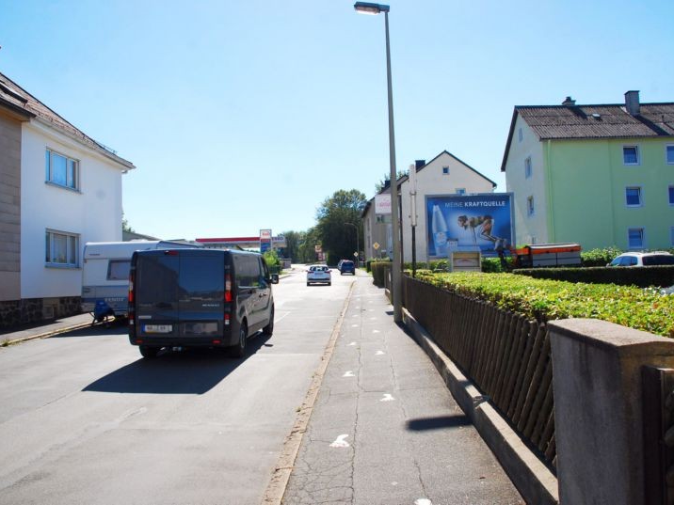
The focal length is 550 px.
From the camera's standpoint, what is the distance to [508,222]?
106ft

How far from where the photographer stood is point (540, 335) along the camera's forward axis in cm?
397

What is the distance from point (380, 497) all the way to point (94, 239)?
21246 millimetres

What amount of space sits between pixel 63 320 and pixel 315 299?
1166 cm

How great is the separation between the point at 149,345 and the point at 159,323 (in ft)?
1.68

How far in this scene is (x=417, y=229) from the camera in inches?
1961

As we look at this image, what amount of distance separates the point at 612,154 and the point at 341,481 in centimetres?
3713

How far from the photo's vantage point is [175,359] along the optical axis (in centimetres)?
1043

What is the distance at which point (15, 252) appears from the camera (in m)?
17.3

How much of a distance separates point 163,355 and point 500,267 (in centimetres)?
2191

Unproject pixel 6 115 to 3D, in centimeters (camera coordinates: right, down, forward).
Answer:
(-1017, -423, 1697)

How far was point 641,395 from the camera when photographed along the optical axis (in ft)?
7.52

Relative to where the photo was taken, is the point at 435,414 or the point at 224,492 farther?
the point at 435,414

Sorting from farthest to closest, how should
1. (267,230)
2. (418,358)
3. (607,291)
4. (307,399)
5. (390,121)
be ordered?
(267,230) → (390,121) → (418,358) → (307,399) → (607,291)

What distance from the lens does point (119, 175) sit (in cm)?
2497

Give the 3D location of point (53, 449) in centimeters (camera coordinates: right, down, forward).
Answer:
(-271, 188, 526)

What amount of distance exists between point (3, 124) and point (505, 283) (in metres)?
16.4

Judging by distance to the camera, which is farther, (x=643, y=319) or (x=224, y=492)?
(x=224, y=492)

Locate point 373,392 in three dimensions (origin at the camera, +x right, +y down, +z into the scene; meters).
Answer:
(0.48, 1.85, 7.22)

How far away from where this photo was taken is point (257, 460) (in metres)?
4.94

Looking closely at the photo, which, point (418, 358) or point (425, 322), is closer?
point (418, 358)

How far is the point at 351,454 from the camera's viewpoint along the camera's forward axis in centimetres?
490

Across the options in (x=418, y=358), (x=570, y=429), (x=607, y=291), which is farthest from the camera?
(x=418, y=358)
